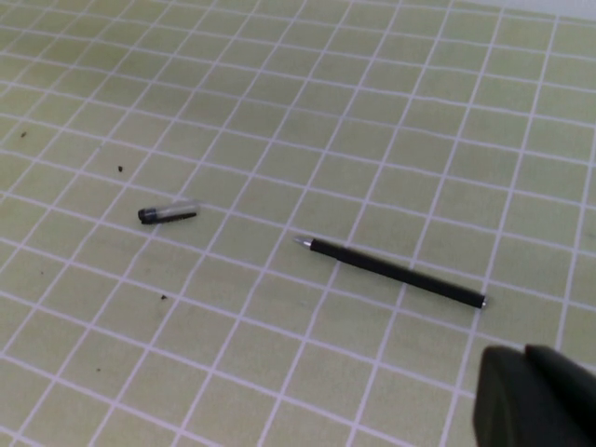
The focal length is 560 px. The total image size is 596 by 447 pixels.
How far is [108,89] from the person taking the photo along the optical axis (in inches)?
18.60

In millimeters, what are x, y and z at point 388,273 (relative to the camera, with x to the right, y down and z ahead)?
(59, 24, 360)

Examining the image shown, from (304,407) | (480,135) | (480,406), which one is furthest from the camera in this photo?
(480,135)

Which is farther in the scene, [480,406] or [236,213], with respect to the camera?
[236,213]

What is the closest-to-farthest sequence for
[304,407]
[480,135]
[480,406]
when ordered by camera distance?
[480,406] → [304,407] → [480,135]

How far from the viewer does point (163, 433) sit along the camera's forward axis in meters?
0.321

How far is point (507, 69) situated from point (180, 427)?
356 millimetres

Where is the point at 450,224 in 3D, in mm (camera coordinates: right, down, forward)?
(103, -7, 377)

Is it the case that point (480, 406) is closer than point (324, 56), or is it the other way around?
point (480, 406)

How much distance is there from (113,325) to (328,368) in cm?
13.8

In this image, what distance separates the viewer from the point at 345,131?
42.9 cm

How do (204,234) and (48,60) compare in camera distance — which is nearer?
(204,234)

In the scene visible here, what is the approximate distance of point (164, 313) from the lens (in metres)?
0.360

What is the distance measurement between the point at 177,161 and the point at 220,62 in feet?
0.355

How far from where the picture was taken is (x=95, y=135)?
44.6cm

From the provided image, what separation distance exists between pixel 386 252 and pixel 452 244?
0.141 ft

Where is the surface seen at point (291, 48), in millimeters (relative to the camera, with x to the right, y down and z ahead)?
(-4, -159, 482)

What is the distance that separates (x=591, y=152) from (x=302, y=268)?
0.219 meters

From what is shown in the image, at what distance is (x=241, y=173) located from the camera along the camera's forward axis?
0.415 meters

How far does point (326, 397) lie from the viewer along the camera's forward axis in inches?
12.78

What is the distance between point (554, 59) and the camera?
1.470ft

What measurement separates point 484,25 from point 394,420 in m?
0.338

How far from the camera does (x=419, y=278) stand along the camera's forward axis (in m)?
0.355
